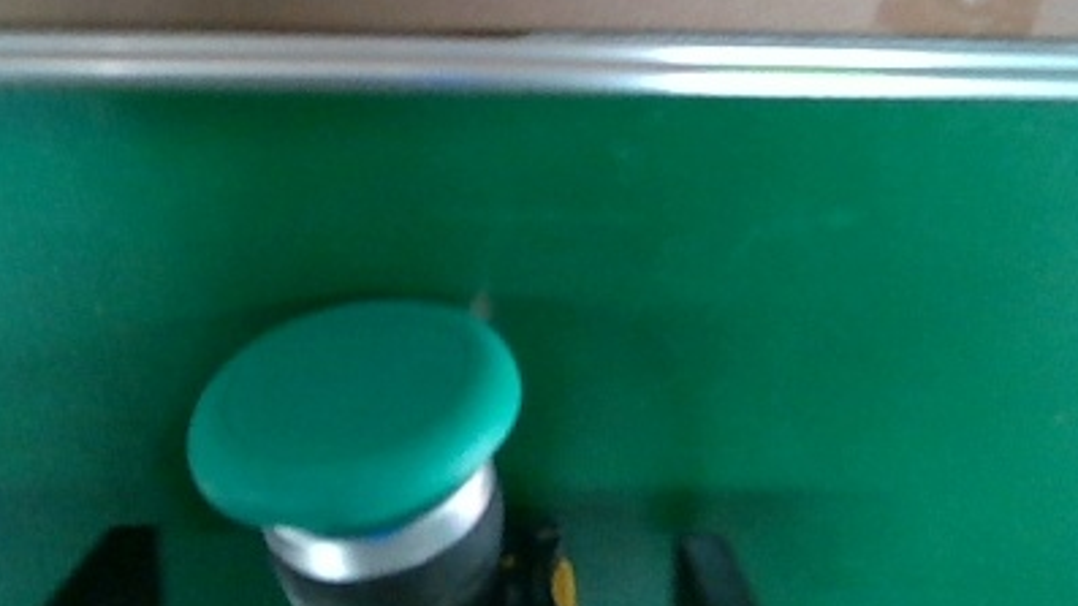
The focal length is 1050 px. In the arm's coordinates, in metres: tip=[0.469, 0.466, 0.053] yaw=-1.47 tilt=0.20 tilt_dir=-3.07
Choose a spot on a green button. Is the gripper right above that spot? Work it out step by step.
Green button: pixel (346, 419)
Going straight down, the gripper lands at: (426, 574)
Gap right in the picture ≈ -0.007 m
Gap up in the picture ≈ 0.041 m
Picture right, in the arm's axes = (cos(yaw), sin(yaw)) = (cos(-1.47), sin(-1.47)) = (0.101, -0.995)
Picture up, in the arm's axes = (-sin(yaw), cos(yaw)) = (0.995, 0.101)
Move = gap right * picture right + gap up * picture up = -0.007 * (0.101, -0.995) + 0.041 * (0.995, 0.101) = (0.040, 0.011) m
Target = tip + move = (0.469, 0.466) + (0.040, 0.011) = (0.509, 0.477) m
Distance to move = sqrt(0.040^2 + 0.011^2) = 0.041 m
Lined up (within 0.02 m)? 0.041 >= 0.02, so no
